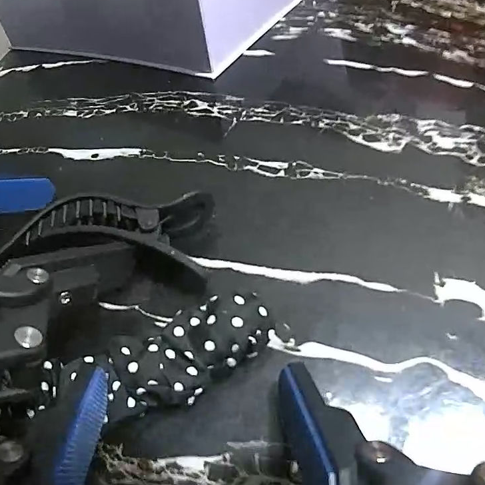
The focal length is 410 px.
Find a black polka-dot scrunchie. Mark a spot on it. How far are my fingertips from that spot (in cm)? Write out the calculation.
Where the fingertips would meet: at (194, 377), depth ≈ 12.9 cm
Black polka-dot scrunchie: at (167, 370), depth ≈ 12.4 cm
Ahead = object depth - fingertip depth = 12.4 - 12.9 = -0.5 cm
Right of the fingertips ≈ -0.8 cm
Down from the fingertips ≈ -0.4 cm
Straight-line distance = sqrt(ahead^2 + right^2 + down^2) = sqrt((-0.5)^2 + (-0.8)^2 + (-0.4)^2) = 1.0 cm
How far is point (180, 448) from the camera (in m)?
0.127
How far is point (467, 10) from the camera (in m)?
0.243
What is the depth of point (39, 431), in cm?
8.5
